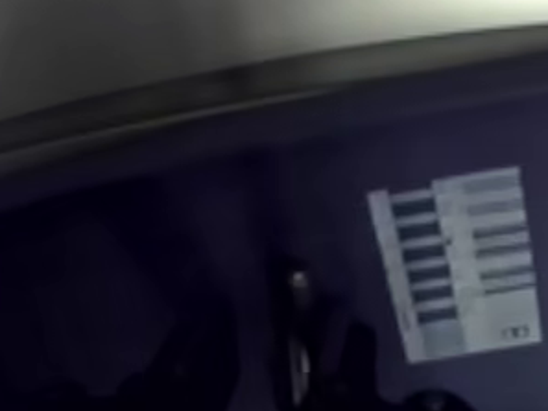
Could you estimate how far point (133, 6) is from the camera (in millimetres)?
163

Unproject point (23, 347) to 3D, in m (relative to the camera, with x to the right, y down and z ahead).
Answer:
(-0.074, 0.039, 0.194)

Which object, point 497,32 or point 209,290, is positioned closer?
point 497,32

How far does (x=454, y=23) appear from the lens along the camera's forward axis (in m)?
0.150

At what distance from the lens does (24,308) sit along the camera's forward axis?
0.193 m

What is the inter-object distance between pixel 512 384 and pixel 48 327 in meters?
0.131

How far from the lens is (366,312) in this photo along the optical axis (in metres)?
0.176

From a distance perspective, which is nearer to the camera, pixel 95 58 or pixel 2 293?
pixel 95 58

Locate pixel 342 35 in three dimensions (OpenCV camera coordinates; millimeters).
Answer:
(15, -38, 157)

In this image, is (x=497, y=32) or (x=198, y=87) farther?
(x=198, y=87)

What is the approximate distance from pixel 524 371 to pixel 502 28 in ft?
0.295

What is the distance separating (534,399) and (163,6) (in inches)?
5.54

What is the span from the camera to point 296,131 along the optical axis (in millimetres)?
140

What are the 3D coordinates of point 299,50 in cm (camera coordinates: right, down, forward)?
(0.5, -3.5, 16.0)

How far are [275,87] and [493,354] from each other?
8.8cm

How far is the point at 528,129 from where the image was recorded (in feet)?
0.492

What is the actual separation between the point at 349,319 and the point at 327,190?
0.035 m

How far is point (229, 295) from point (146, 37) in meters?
0.068

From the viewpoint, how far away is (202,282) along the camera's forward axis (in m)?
0.181

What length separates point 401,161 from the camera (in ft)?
0.522

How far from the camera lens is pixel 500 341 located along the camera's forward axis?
0.174 m
